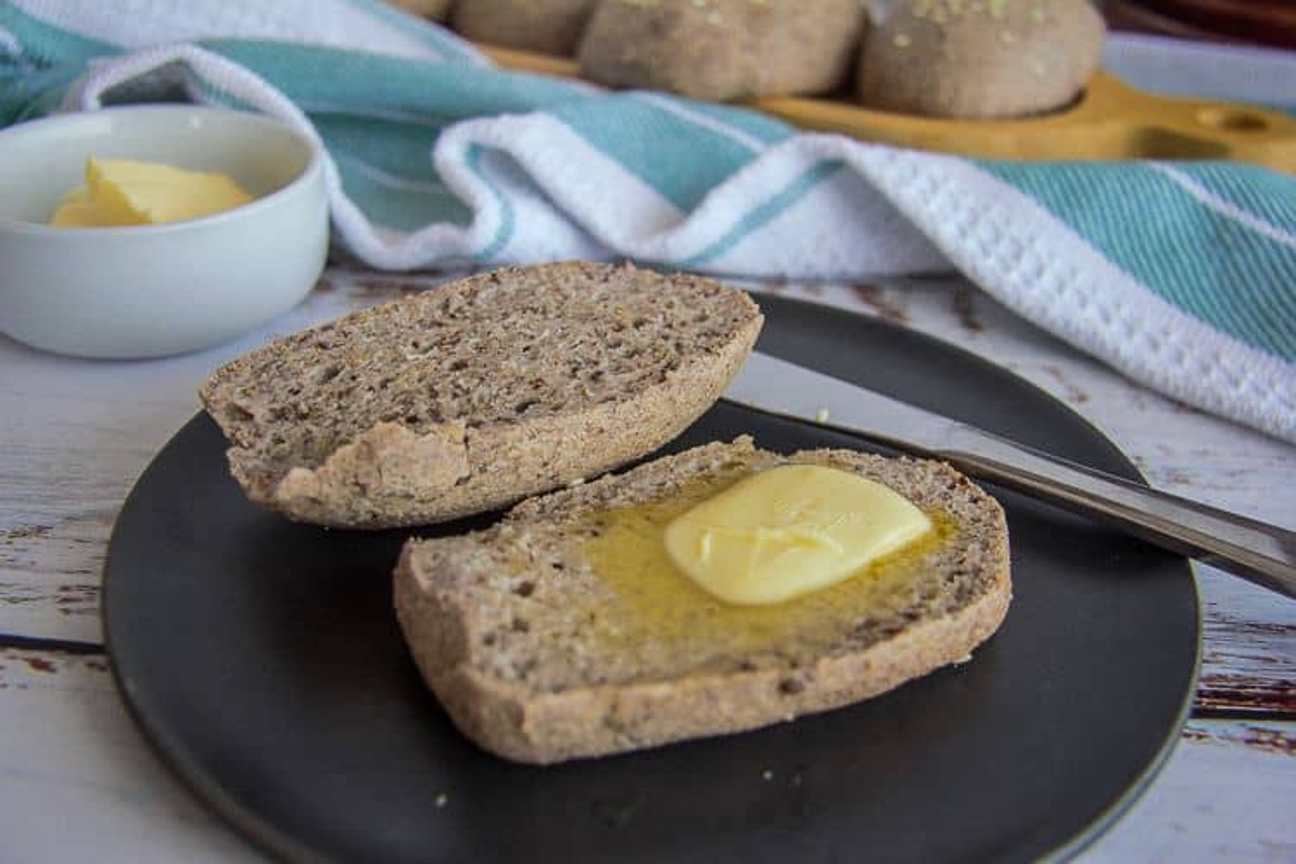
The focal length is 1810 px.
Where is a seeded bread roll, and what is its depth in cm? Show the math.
Pixel: (666, 635)
Edges: (406, 640), (1008, 578)
Size in pixels = √((1008 - 406)² + (640 - 578)²) = 605 px
Real size ≈ 10.4 cm
Distance = focal length · real size / size in pixels = 1810 · 10.4 / 605 = 31.1 cm
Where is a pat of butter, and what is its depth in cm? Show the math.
Pixel: (790, 534)
Edges: (669, 552), (925, 514)
Size in pixels = √((925 - 669)² + (552 - 514)²) = 259 px
Real size ≈ 4.6 cm
Distance = focal length · real size / size in pixels = 1810 · 4.6 / 259 = 32.1 cm
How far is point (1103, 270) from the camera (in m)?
0.459
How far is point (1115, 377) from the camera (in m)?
0.451
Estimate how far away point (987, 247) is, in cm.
46.9
